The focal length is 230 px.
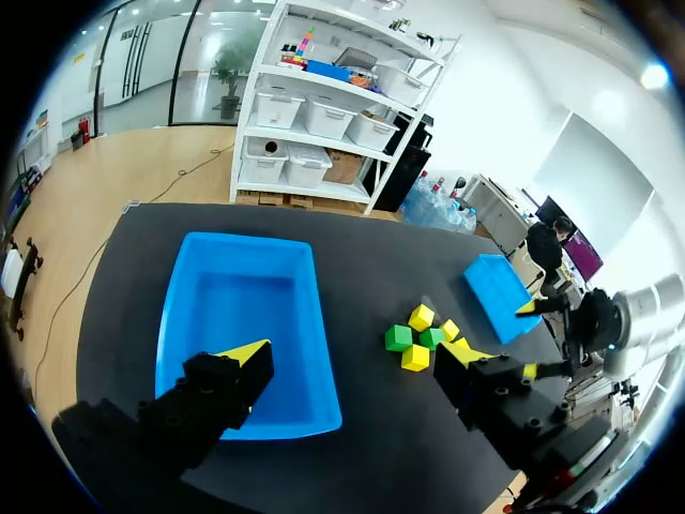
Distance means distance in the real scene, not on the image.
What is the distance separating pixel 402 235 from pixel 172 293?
19.24 inches

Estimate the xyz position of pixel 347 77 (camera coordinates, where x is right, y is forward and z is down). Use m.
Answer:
(-0.034, 1.032, -1.117)

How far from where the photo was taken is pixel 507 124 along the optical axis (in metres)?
1.881

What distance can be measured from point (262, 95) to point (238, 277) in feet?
4.011

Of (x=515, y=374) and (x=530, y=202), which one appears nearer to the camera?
(x=515, y=374)

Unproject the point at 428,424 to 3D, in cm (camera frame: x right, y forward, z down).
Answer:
(11.0, 25.0, 23.6)

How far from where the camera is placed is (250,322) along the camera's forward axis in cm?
26.1

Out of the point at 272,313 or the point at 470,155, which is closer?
the point at 272,313

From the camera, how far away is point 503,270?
22.19 inches

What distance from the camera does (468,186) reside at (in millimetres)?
2515

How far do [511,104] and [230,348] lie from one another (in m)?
3.159

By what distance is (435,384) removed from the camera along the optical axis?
301 millimetres

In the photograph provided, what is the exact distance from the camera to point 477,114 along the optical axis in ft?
5.813

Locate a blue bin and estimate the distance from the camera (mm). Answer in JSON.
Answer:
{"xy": [245, 311], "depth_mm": 268}

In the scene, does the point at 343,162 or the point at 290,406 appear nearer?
the point at 290,406

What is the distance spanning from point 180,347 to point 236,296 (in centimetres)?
11.0

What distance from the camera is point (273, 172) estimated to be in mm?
1358

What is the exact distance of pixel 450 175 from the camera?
232.7cm
